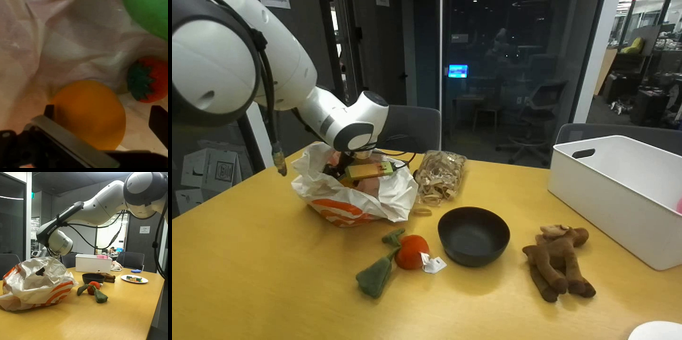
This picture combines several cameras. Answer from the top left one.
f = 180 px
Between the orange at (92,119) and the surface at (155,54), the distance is 3.3 inches.
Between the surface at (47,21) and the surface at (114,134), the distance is 4.2 inches.
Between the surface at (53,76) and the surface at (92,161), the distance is 4.0 inches.
